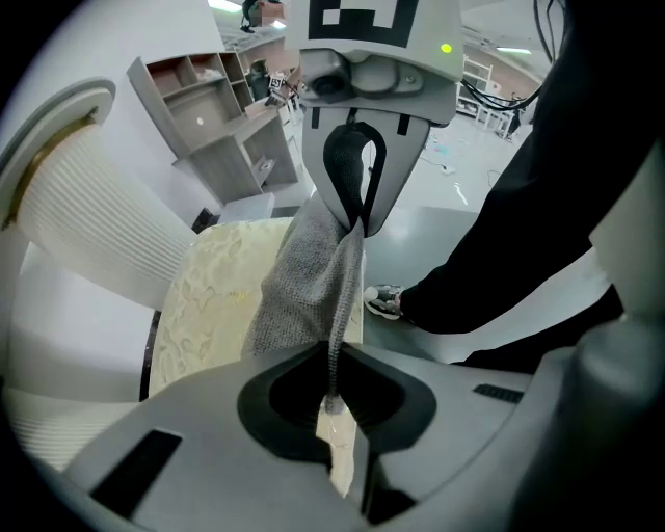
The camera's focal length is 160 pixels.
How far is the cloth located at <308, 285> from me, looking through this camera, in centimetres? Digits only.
13.0
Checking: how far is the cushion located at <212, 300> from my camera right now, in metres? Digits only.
0.137
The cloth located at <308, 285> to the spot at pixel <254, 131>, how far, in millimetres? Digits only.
1080
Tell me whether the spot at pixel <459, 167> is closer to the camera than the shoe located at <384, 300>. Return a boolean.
False
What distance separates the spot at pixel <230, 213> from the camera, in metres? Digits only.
0.826
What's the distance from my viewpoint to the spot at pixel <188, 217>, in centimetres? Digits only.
76.4
